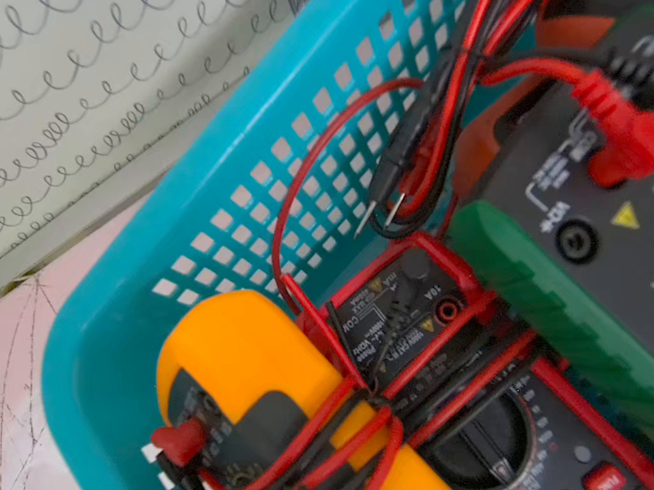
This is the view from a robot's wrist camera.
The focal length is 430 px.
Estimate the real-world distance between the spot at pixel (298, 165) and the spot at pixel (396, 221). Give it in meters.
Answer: 0.04 m
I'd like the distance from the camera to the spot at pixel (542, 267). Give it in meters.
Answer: 0.10 m
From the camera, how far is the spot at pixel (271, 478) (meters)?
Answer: 0.10 m
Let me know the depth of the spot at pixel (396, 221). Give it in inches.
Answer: 6 in
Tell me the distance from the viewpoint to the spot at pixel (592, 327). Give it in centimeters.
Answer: 10 cm
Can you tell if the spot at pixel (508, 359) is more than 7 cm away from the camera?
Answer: yes
